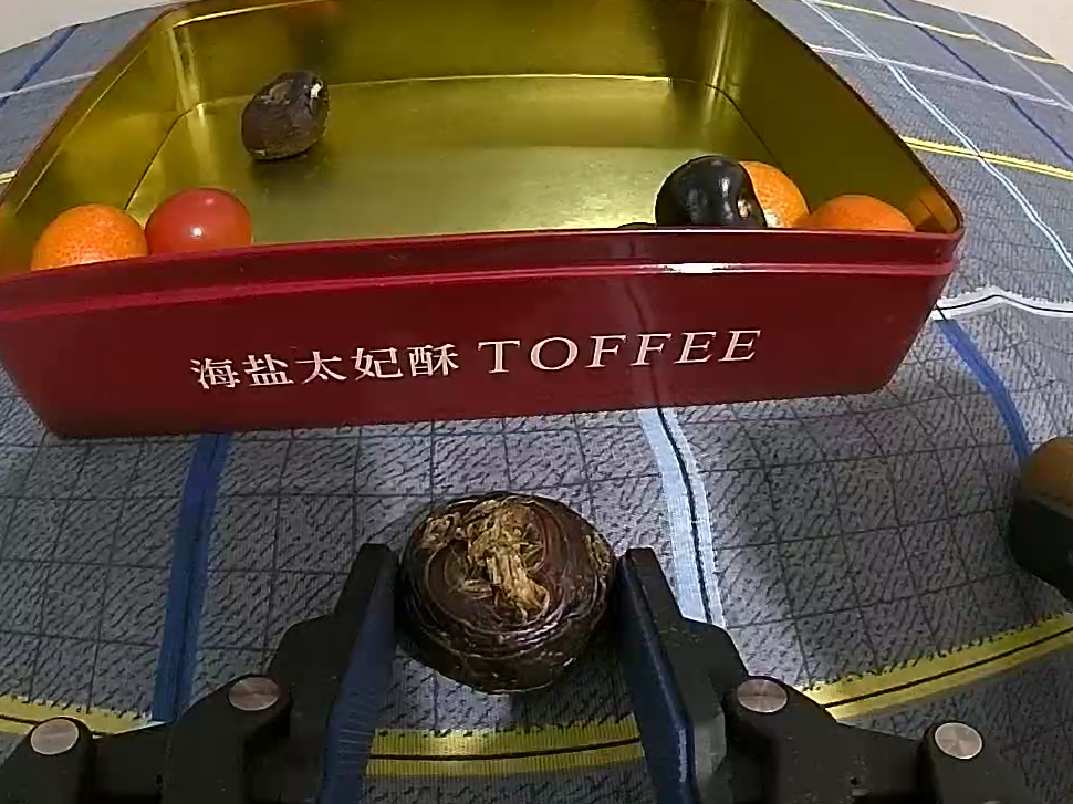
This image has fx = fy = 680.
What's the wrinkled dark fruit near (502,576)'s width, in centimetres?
3.4
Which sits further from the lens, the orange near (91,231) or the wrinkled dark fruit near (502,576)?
orange
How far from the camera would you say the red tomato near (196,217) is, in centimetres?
16.1
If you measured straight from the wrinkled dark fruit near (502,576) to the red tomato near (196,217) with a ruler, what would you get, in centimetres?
12.3
